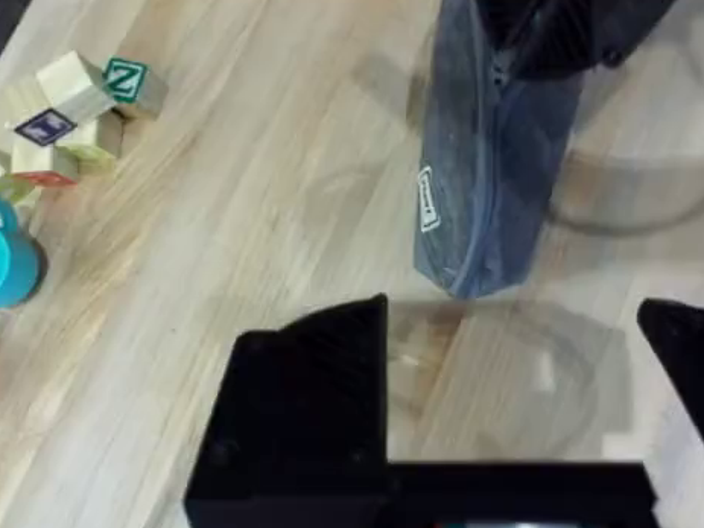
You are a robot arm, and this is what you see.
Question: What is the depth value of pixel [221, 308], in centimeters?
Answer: About 38.9 centimeters.

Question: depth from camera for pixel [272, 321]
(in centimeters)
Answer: About 38.2 centimeters.

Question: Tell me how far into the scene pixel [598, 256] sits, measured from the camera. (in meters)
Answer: About 0.356 meters.

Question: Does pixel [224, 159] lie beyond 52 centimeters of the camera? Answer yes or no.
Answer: No.

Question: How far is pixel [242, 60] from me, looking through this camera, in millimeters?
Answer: About 418 millimeters.

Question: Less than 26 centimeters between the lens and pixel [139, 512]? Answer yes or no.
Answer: No.

